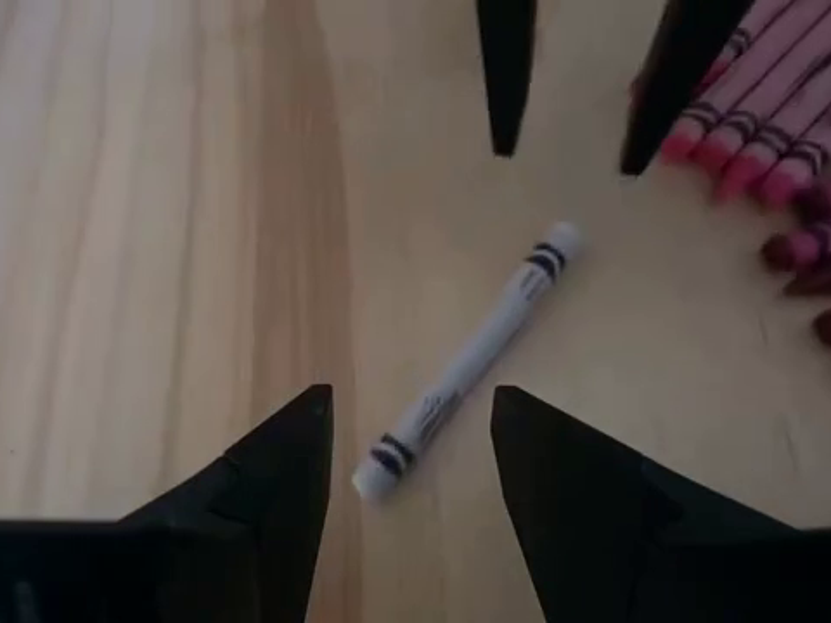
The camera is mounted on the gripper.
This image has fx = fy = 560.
Q1. From which side should air be blown at the magenta crayon located at (792, 87) to move it away from the photo's middle, right or left?
(A) right (B) left
A1. B

Q2. Tracing a straight line with your finger from the magenta crayon located at (792, 87) toward the white crayon located at (388, 461), do you move right or left?
(A) left (B) right
A2. A

Q3. After mirroring the image left-to-right, which would appear higher, the magenta crayon located at (792, 87) or the white crayon located at (388, 461)?
(A) the magenta crayon (B) the white crayon
A3. A

